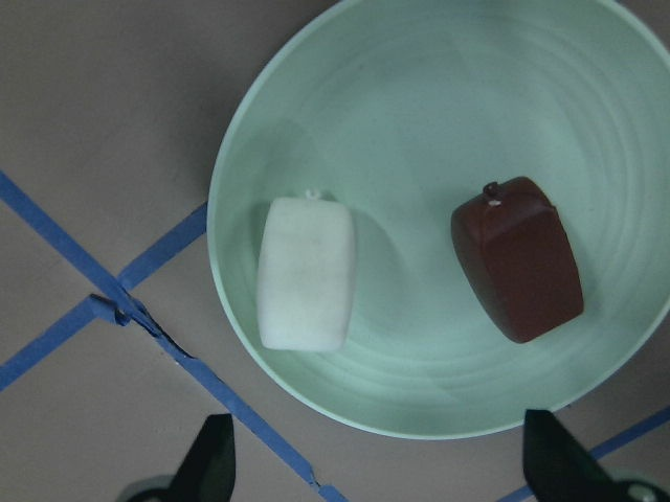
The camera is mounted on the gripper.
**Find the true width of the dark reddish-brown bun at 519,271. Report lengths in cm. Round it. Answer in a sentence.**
The physical width of the dark reddish-brown bun at 519,271 comes out to 4 centimetres.

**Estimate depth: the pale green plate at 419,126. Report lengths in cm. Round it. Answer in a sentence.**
Relative to the camera, the pale green plate at 419,126 sits at a depth of 20 centimetres.

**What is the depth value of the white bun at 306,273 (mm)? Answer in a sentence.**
The white bun at 306,273 lies at roughly 179 millimetres from the camera.

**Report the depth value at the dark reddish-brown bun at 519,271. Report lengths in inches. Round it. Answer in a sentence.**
The distance between the lens and the dark reddish-brown bun at 519,271 is 7 inches.

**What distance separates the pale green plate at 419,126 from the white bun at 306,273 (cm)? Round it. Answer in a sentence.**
The segment joining the pale green plate at 419,126 and the white bun at 306,273 has a length of 8 centimetres.

